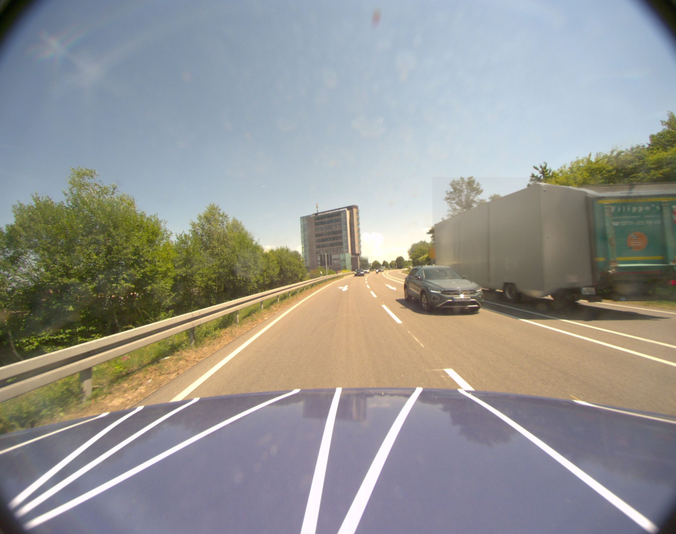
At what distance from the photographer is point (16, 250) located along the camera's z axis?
10343mm

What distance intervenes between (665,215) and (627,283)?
5.08 ft

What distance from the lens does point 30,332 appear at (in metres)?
10.3

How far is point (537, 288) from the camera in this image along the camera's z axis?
309 inches

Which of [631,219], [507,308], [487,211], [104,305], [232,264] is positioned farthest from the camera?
[487,211]

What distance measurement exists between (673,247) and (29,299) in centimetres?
2112

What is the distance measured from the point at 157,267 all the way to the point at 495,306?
17.3 m

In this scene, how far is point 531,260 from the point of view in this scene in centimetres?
795

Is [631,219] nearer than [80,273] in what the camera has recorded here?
Yes

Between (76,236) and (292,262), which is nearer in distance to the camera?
(76,236)

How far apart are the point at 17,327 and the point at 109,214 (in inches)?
231

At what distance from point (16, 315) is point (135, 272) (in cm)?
458

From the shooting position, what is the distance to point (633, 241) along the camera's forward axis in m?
5.16

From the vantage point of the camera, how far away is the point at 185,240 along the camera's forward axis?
66.4 ft

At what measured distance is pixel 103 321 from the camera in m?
12.9

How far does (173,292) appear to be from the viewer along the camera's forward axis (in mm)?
18227

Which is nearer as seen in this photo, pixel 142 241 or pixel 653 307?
pixel 653 307

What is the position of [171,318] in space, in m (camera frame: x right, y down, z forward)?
(-14.22, 4.12, 20.07)

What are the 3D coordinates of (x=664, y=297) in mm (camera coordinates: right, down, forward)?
(6946, 602, 5069)

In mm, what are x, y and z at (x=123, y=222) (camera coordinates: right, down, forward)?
(-11409, -2511, 12545)

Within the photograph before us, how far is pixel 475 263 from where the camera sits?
11.5 meters

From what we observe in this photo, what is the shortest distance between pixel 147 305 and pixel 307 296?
11.3m

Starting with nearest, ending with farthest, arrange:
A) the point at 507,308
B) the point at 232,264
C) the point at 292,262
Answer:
1. the point at 507,308
2. the point at 232,264
3. the point at 292,262
